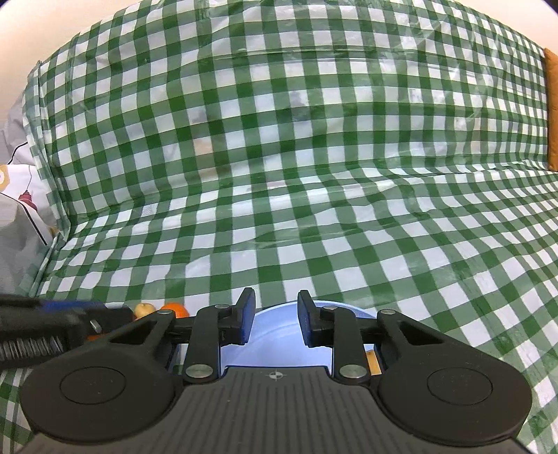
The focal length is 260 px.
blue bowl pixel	(279,335)
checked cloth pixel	(279,174)
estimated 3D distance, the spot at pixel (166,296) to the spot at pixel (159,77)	367 mm
